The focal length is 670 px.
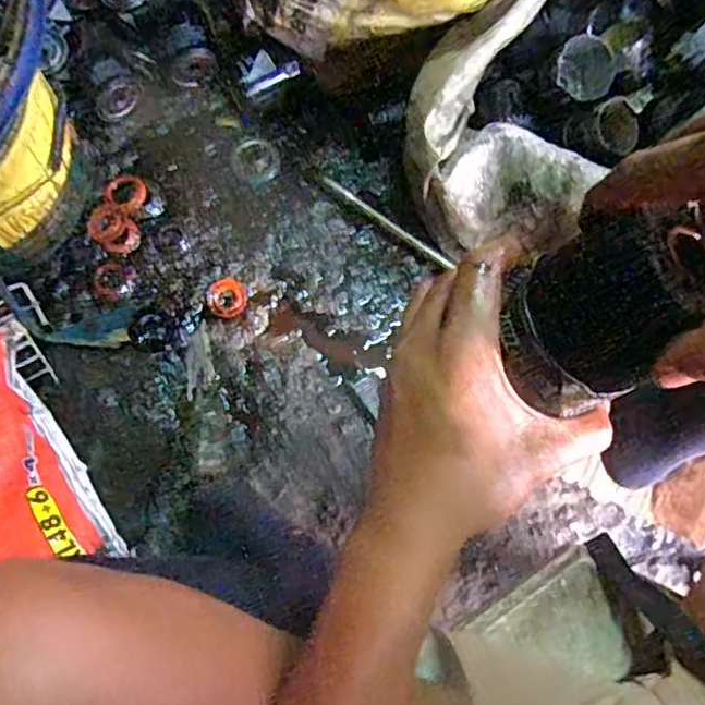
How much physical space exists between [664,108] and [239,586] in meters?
0.726

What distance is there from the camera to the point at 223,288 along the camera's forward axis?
0.821 metres

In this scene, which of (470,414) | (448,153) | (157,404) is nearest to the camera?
(470,414)

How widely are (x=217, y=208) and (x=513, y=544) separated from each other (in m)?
0.550

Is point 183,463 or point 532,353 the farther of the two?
point 183,463

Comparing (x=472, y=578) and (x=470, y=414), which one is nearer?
(x=470, y=414)

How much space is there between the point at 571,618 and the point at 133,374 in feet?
1.779

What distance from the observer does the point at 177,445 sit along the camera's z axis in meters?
0.766

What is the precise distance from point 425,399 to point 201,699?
0.170 m

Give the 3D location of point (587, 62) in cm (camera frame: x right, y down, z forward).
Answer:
(27.0, -33.2, 76.6)

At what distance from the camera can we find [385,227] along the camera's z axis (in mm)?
846

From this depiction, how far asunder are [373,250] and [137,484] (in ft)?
1.312

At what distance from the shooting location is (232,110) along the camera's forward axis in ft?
2.814

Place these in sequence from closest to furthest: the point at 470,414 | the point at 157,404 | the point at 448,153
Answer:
the point at 470,414
the point at 448,153
the point at 157,404

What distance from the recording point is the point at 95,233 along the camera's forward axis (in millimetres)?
822

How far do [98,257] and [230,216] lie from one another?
0.171 m

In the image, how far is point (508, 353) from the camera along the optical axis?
0.296m

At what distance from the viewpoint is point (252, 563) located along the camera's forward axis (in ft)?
2.426

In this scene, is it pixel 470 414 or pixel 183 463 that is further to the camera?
pixel 183 463

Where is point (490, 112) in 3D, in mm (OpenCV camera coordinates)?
(172, -297, 828)

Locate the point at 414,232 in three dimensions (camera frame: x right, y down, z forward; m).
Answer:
(0.078, -0.151, 0.840)

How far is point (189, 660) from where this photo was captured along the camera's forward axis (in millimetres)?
306

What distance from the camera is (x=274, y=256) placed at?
0.834 meters
